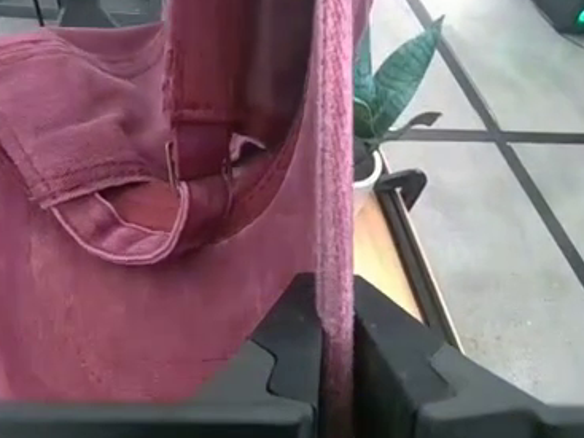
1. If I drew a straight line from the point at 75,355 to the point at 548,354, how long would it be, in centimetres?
203.4
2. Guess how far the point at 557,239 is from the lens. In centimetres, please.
228.0
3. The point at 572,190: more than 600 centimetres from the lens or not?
No.
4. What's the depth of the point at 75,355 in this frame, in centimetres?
17.4
